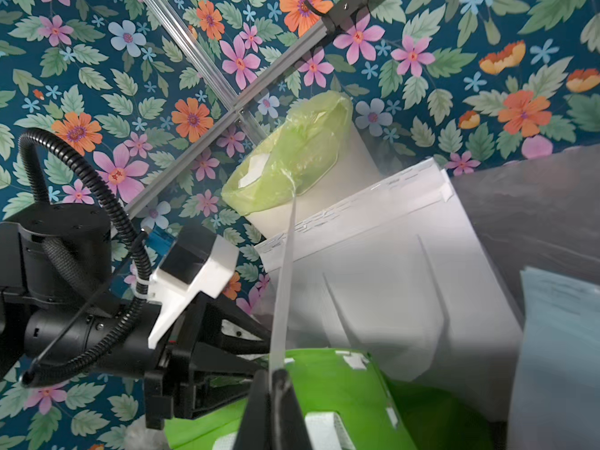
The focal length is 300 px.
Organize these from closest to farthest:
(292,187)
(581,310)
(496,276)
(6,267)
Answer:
1. (581,310)
2. (6,267)
3. (496,276)
4. (292,187)

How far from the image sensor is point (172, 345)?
22.0cm

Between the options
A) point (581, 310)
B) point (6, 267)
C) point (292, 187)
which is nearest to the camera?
point (581, 310)

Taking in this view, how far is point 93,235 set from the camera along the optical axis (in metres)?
0.21

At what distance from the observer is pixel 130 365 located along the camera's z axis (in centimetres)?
22.1

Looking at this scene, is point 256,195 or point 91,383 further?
point 91,383

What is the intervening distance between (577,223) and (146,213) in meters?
0.79

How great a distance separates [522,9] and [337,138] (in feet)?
1.06

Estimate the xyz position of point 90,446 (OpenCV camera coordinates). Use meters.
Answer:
(-0.447, 0.439, 0.603)

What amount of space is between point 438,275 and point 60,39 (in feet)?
2.83

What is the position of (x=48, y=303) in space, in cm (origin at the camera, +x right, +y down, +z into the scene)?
(-18.9, 5.5, 20.7)

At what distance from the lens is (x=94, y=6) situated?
662 millimetres

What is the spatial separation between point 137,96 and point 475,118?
756mm

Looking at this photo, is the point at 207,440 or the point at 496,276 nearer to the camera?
the point at 207,440

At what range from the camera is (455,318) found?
0.29m

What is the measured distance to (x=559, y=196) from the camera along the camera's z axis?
1.643 feet

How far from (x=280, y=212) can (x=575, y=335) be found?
1.158 feet

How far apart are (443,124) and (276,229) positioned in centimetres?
40.8

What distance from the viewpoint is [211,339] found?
0.840 feet

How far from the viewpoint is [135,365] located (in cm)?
22.1

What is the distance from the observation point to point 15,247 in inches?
7.65

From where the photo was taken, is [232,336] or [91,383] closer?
[232,336]

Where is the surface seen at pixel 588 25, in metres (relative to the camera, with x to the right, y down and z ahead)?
(0.388, -0.255, 0.451)
